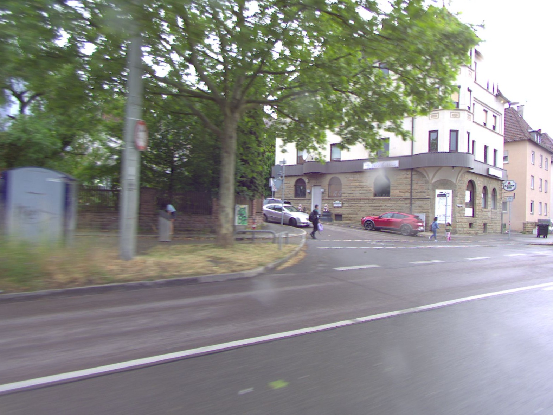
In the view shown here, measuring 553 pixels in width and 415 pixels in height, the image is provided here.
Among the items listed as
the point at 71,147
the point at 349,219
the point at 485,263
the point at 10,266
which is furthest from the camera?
the point at 349,219

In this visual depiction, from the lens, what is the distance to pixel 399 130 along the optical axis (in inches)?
408

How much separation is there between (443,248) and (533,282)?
675 centimetres

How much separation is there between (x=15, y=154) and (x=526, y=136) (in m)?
45.8

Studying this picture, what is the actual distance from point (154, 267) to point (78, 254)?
1.31 m

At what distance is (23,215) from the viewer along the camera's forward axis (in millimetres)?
6813

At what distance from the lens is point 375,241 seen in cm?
1604

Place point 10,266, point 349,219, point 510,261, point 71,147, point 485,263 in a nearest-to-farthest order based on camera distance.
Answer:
point 10,266 → point 485,263 → point 510,261 → point 71,147 → point 349,219

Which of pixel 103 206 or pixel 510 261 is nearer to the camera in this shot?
pixel 510 261

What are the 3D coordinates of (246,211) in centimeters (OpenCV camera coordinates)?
(-158, 18, 1825)

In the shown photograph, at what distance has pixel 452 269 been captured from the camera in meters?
9.03

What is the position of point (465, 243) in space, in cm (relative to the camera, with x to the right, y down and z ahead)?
(935, 173, 1719)

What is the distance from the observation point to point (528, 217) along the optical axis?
40.4 meters

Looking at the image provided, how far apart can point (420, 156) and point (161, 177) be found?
19.6m

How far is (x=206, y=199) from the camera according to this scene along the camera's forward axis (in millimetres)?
16448

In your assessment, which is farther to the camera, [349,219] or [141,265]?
[349,219]

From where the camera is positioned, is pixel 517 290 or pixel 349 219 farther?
pixel 349 219

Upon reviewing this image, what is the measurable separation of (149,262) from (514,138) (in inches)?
1777

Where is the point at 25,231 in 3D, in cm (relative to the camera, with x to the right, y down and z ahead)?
(-500, 45, 684)

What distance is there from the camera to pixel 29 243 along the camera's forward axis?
5871 millimetres

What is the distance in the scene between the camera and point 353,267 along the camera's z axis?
880 centimetres

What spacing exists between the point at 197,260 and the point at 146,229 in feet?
28.3

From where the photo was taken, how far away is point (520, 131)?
131ft
